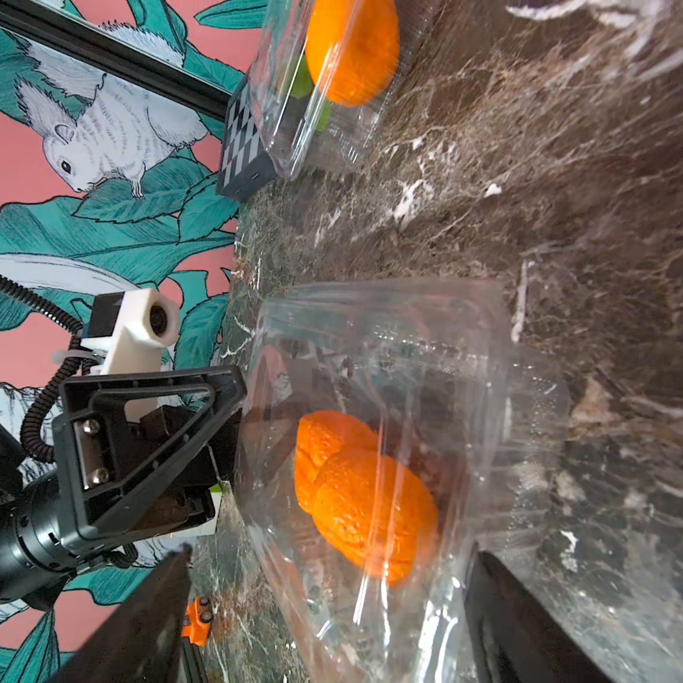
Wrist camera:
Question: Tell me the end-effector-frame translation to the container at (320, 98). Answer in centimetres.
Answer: left 0.5; up 11.2; forward 21.0

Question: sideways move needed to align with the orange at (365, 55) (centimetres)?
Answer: right 2.3

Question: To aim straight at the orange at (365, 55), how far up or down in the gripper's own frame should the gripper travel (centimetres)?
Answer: up 13.4

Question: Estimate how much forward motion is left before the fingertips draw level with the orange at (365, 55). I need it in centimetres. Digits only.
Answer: 22.1

